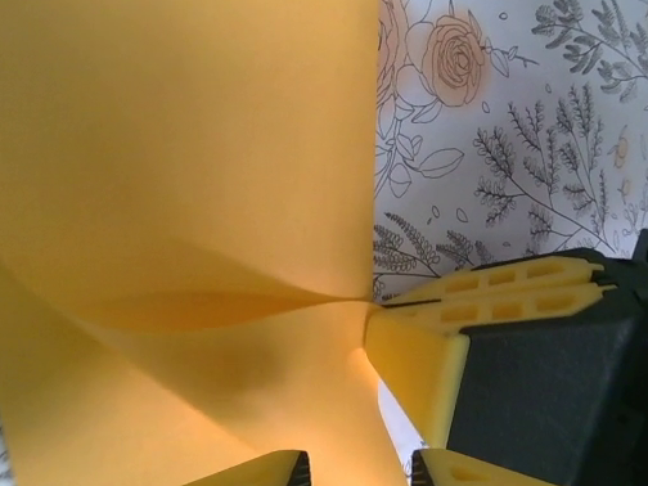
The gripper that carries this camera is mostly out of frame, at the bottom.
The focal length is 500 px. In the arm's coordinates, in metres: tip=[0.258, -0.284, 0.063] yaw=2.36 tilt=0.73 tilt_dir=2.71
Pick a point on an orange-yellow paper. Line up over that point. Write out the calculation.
Orange-yellow paper: at (154, 138)
Spot straight below the gripper: (247, 394)
Error right in the image: about -0.016 m
Error up in the image: about 0.063 m
Image right, in the arm's axes = (cos(yaw), sin(yaw)) = (cos(2.36), sin(2.36)) = (-0.710, 0.704)
Image up, in the arm's axes = (-sin(yaw), cos(yaw)) = (-0.704, -0.710)
Move = error right * image right + error up * image up = -0.016 * (-0.710, 0.704) + 0.063 * (-0.704, -0.710) = (-0.033, -0.056) m
Goal = tip + move = (0.258, -0.284) + (-0.033, -0.056) = (0.225, -0.340) m
Length of the move = sqrt((-0.033)^2 + (-0.056)^2) = 0.065 m
Already lined up (within 0.02 m)? 0.065 >= 0.02, so no
